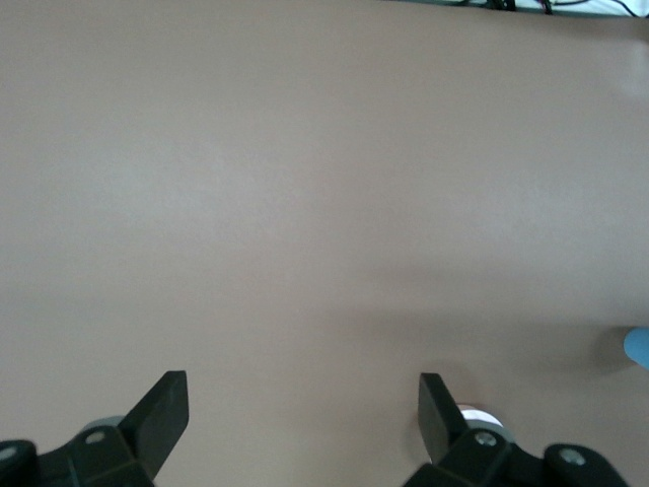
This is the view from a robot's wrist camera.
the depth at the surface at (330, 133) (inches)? It's 23.2 in away.
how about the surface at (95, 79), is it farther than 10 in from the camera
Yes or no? Yes
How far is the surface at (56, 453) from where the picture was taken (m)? Approximately 0.106 m.
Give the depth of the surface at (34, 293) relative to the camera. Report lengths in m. Roughly 0.591 m.
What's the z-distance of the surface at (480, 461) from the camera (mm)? Estimated at 101 mm.
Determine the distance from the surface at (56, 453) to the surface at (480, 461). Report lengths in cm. Around 11.4 cm, point to point.
